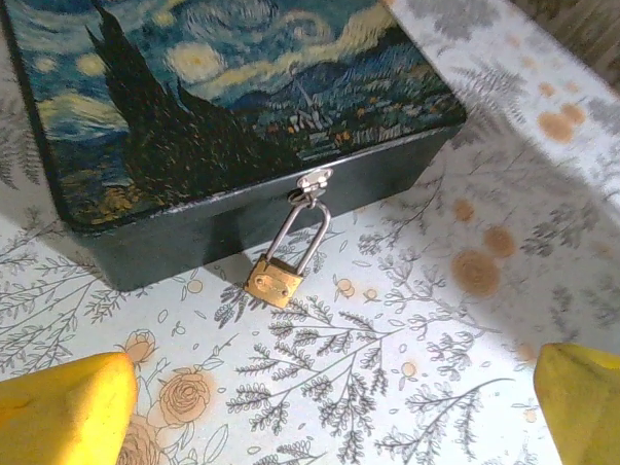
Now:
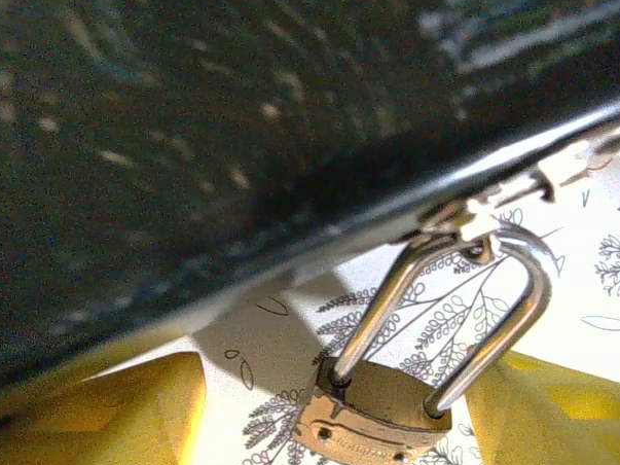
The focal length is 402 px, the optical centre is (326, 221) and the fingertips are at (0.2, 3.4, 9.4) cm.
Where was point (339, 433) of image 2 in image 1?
[265, 279]
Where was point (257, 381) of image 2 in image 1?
[227, 278]
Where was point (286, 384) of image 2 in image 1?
[238, 279]
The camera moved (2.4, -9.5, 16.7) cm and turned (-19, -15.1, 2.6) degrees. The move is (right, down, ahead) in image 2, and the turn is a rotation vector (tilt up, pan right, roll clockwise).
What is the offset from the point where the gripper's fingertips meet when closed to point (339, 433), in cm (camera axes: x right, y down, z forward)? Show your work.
Same point in image 1: (265, 279)
Lens distortion: small
Corrected for the turn = (265, 279) rotated by (19, 15.1, -2.6) degrees = (372, 144)
Disparity in y = 144 - 433 = -289 px
Pixels from centre = 144 - 221 = -77 px
Depth = (focal length * move down - pixels from centre * move ahead) / disparity = (402 * (-9.5) - (-77) * 16.7) / (-289) = (-3819 - (-1285.9)) / (-289) = -2533.1 / (-289) = 8.8 cm
Right of the camera = (x - centre x) * depth / focal length = (339 - 326) * 8.8 / 402 = 0.3 cm
Down from the camera = (y - centre y) * depth / focal length = (433 - 221) * 8.8 / 402 = 4.6 cm
Offset = (right, down, depth) - fingertips = (0.3, 4.6, 8.8) - (0.2, 3.4, 9.4) = (0.1, 1.2, -0.6) cm
Between the fingers? yes
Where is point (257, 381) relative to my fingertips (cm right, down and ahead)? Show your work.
Same point in image 1: (227, 278)
Lens distortion: small
Corrected for the turn = (227, 278) rotated by (19, 15.1, -2.6) degrees = (335, 145)
Disparity in y = 145 - 381 = -236 px
Pixels from centre = 145 - 221 = -76 px
Depth = (focal length * move down - pixels from centre * move ahead) / disparity = (402 * (-9.5) - (-76) * 16.7) / (-236) = (-3819 - (-1269.2)) / (-236) = -2549.8 / (-236) = 10.8 cm
Right of the camera = (x - centre x) * depth / focal length = (257 - 326) * 10.8 / 402 = -1.9 cm
Down from the camera = (y - centre y) * depth / focal length = (381 - 221) * 10.8 / 402 = 4.3 cm
Offset = (right, down, depth) - fingertips = (-1.9, 4.3, 10.8) - (0.2, 3.4, 9.4) = (-2.1, 0.9, 1.4) cm
Between the fingers? maybe
